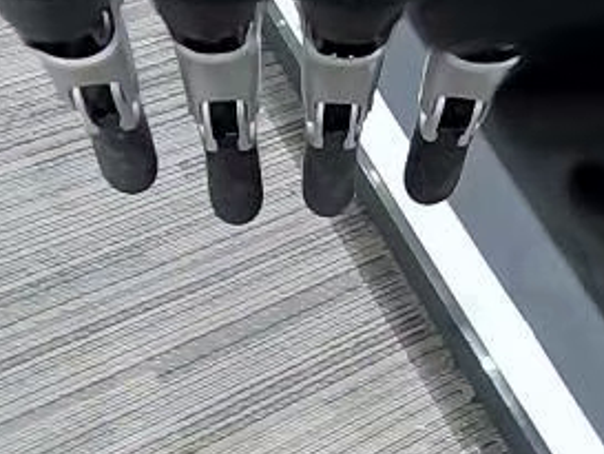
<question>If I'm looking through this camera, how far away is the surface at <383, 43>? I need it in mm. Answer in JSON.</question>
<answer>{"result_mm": 134}</answer>
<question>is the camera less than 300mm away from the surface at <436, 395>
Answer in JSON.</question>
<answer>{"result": false}</answer>
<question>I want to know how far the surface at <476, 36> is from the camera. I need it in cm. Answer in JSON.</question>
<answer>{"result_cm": 7.0}</answer>
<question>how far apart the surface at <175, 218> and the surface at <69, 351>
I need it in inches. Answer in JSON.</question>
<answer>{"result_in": 5.9}</answer>
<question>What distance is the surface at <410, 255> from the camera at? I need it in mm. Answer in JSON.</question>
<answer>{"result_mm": 594}</answer>
